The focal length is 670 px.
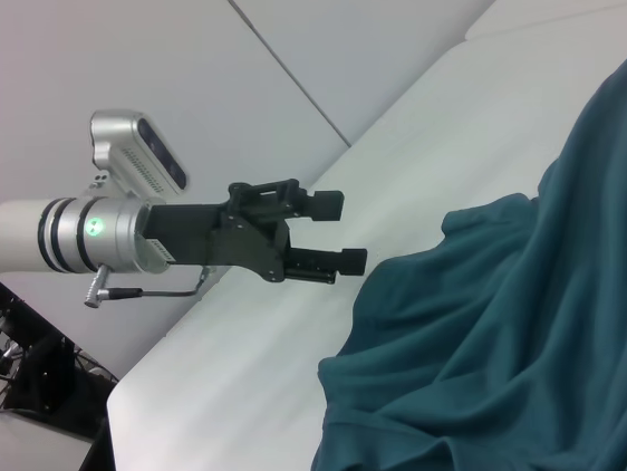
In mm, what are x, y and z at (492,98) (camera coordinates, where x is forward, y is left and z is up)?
(649, -170, 130)

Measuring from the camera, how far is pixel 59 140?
29.80 inches

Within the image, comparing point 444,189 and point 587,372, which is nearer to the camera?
point 587,372

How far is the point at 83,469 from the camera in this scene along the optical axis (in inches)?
29.73

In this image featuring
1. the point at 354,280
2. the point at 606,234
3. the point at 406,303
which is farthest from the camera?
the point at 354,280

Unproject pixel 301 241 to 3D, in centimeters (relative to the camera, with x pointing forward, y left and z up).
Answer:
(72.5, 1.3, -0.7)

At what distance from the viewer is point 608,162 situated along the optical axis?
0.416m

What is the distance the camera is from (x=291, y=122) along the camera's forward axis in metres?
0.848

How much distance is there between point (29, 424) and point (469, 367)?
151.0cm

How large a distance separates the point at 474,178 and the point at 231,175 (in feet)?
1.189

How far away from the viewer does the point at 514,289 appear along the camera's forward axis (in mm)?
381

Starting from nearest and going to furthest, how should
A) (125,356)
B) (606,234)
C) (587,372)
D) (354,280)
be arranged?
(587,372) → (606,234) → (354,280) → (125,356)

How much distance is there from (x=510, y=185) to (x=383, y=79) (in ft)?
1.363

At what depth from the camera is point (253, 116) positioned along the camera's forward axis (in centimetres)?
83.0

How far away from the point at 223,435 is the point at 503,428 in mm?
272

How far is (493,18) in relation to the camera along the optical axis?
835 mm

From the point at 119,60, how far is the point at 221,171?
0.167 metres

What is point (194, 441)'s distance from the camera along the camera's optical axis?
55.1 centimetres

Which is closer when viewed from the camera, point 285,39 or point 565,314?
point 565,314

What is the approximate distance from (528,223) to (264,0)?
0.517 m

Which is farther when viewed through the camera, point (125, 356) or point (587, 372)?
point (125, 356)

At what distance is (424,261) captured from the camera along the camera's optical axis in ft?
1.508

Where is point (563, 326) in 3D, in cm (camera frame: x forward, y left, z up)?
(33.6, -12.4, -4.5)
